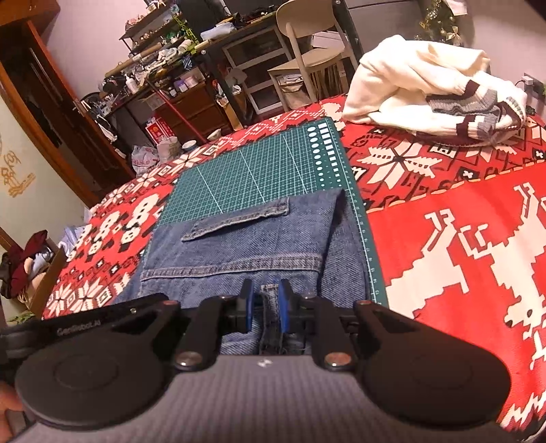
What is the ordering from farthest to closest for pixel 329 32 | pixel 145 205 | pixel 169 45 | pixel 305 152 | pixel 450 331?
pixel 169 45 → pixel 329 32 → pixel 145 205 → pixel 305 152 → pixel 450 331

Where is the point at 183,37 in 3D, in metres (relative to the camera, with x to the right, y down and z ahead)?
(-0.621, -1.444, 1.510)

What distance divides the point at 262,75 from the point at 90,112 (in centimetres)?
150.5

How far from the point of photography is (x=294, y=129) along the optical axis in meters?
0.400

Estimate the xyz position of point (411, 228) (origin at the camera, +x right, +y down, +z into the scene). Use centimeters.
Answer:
(12.6, 0.5, 19.1)

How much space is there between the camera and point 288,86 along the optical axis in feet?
5.208

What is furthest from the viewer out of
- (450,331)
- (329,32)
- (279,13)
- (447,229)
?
(329,32)

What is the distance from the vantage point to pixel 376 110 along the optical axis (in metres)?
0.303

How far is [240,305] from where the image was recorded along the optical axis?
9.6 centimetres

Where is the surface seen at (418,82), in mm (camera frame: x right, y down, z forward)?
(184, -169, 226)

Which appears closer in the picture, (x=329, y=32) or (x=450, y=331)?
(x=450, y=331)

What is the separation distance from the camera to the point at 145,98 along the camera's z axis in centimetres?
171.5

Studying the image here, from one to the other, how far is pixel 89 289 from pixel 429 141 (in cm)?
55.1

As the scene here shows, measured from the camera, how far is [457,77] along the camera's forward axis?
0.197 m

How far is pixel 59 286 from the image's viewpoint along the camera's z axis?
422mm

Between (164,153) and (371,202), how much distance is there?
2.060 m

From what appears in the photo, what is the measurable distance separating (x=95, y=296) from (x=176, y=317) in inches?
14.07

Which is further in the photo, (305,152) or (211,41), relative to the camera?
(211,41)

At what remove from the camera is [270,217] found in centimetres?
22.4

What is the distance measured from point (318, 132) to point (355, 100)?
0.078 m

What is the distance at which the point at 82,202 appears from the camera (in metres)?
1.615

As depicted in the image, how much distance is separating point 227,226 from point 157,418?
0.216m

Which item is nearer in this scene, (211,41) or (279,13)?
(279,13)
